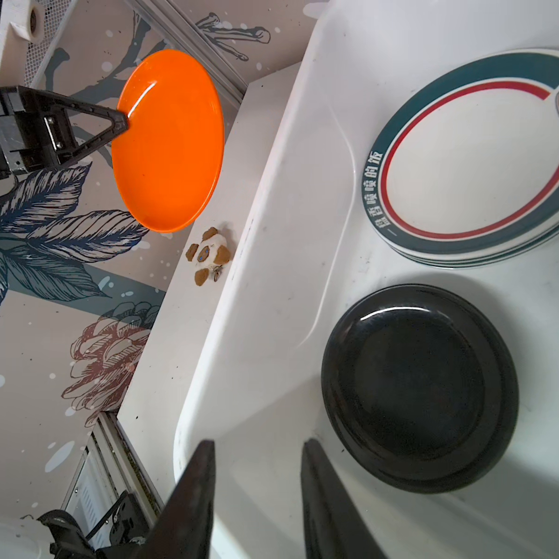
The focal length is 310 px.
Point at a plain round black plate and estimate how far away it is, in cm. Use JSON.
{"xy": [418, 387], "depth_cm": 26.3}
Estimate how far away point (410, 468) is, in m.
0.236
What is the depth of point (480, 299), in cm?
26.0
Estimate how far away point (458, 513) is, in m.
0.230
